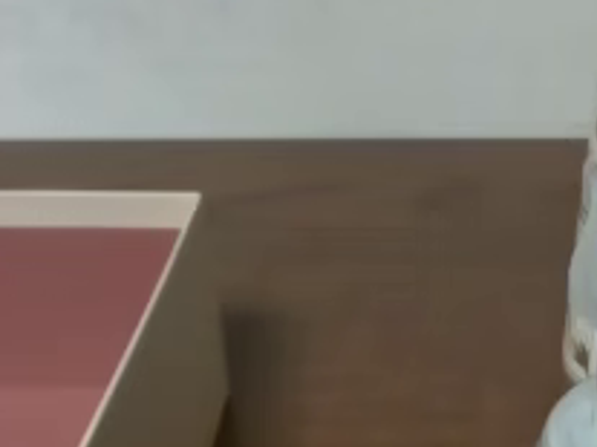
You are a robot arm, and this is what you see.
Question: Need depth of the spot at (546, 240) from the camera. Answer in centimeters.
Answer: 48.7

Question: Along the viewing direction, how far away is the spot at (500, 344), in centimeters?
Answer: 41.0

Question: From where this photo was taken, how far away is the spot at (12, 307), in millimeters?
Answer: 387

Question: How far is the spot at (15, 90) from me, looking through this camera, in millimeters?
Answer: 643

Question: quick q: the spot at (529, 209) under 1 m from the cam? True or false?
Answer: True.

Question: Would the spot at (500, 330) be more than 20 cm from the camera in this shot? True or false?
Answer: True.

